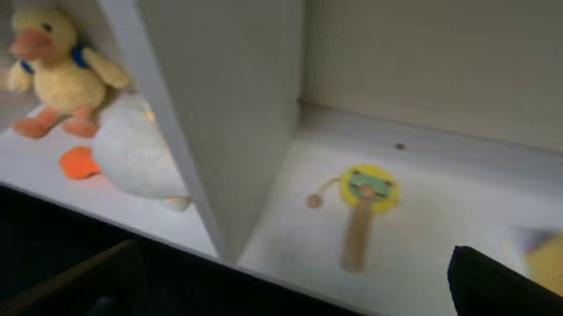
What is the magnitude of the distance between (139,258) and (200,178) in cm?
5.0

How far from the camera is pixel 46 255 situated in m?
0.325

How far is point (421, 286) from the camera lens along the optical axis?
0.206 metres

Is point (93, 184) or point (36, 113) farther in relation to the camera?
point (36, 113)

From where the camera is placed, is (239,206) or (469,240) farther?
(469,240)

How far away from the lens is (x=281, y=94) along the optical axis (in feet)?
0.761

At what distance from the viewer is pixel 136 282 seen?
8.5 centimetres

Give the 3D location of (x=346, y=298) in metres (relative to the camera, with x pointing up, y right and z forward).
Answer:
(-0.097, 0.046, 0.202)

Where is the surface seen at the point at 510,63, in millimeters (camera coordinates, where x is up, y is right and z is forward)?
(81, 191, 237)

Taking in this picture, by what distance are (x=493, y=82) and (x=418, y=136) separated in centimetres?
8.0

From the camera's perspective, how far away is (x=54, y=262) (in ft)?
1.046

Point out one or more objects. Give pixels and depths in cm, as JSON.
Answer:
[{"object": "rattle", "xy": [369, 188], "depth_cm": 25.4}, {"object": "white duck", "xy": [133, 149], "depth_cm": 21.3}, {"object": "divider", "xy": [221, 115], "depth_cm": 13.7}, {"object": "yellow duck", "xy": [53, 70], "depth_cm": 29.6}]

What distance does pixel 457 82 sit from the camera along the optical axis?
0.262 meters

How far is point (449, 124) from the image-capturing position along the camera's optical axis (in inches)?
11.73

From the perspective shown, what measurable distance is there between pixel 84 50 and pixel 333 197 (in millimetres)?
306

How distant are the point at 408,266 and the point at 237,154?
155mm

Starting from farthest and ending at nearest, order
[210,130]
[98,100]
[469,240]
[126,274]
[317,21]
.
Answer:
[98,100] > [317,21] > [469,240] > [210,130] > [126,274]

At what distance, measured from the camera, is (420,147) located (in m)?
0.294
